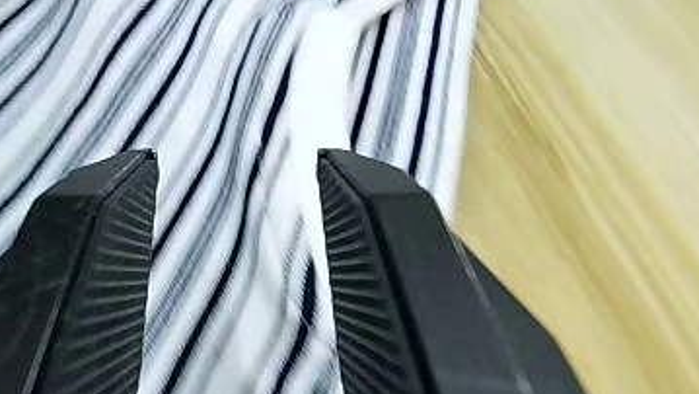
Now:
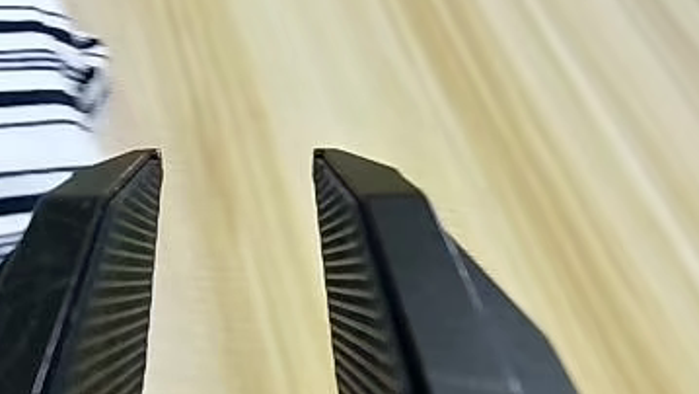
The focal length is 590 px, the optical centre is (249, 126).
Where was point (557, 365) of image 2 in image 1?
on the gripper
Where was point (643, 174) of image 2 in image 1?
out of view
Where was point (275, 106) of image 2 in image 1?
[565, 56]
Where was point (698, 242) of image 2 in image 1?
out of view
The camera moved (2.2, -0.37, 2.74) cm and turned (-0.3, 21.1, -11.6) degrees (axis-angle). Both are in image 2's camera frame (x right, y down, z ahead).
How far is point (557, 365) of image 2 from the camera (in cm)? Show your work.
Same point in image 1: it moves with the camera, so can't triangulate
Estimated depth ≈ 5.8 cm
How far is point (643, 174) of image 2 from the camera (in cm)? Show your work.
Same point in image 1: out of view, so can't triangulate
Estimated depth ≈ 31.3 cm
